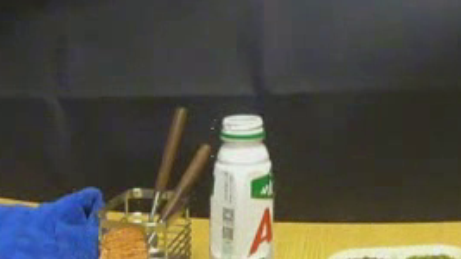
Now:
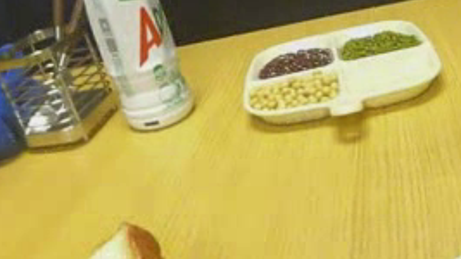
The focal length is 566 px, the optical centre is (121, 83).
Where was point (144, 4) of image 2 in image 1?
[269, 204]
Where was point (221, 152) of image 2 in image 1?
out of view
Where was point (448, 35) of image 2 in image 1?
out of view
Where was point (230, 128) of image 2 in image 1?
out of view
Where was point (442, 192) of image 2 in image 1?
out of view
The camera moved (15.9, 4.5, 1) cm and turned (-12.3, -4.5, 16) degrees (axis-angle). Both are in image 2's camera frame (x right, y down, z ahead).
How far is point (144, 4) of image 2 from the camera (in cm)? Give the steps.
In image 1: (269, 204)
Lens distortion: too large to triangulate
Depth ≈ 46.6 cm
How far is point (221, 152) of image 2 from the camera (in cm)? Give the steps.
In image 1: out of view, so can't triangulate
Depth ≈ 40.9 cm
